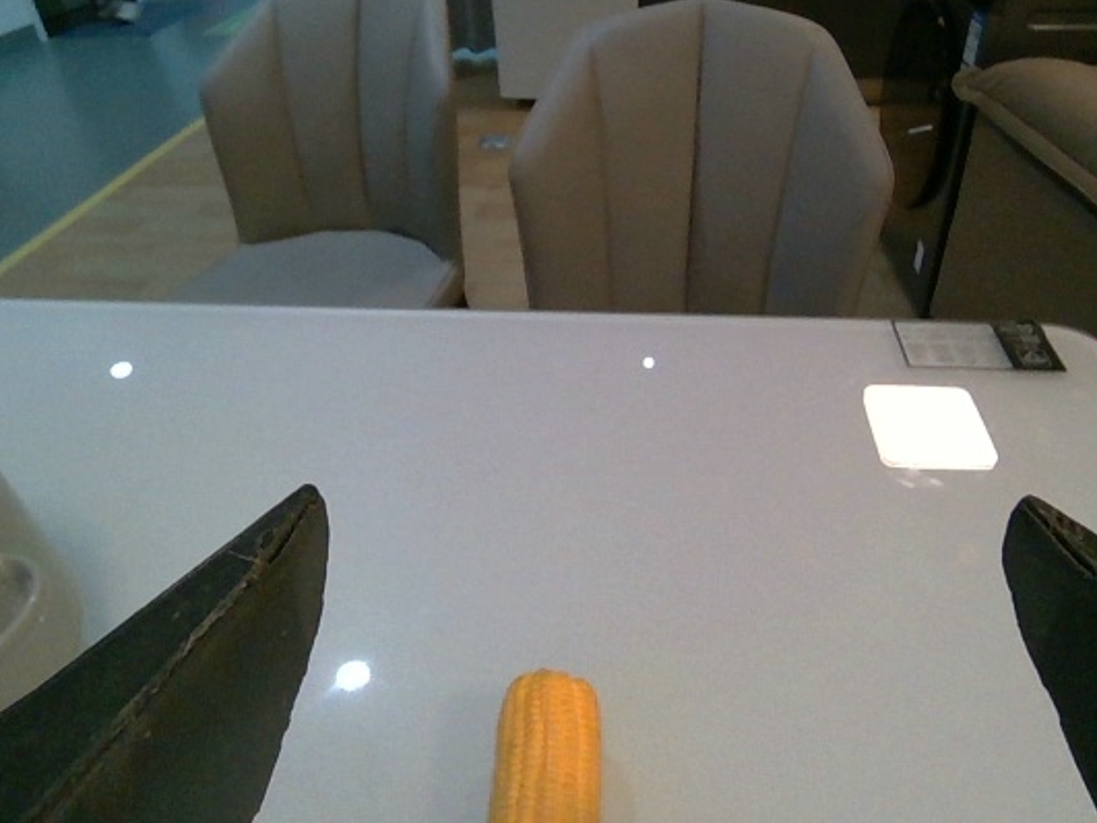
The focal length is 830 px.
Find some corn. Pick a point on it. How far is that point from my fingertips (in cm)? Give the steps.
Where the fingertips would meet: pixel (662, 521), depth ≈ 10.0 cm
Corn: pixel (548, 730), depth ≈ 36.0 cm
Forward = object depth - fingertip depth = 36.0 - 10.0 = 26.0 cm
Right of the fingertips ≈ -3.0 cm
Down from the fingertips ≈ 15.1 cm
Total distance = sqrt(forward^2 + right^2 + down^2) = sqrt(26.0^2 + (-3.0)^2 + 15.1^2) = 30.2 cm
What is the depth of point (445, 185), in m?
1.406
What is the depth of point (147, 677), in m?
0.068
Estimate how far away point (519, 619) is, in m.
0.509
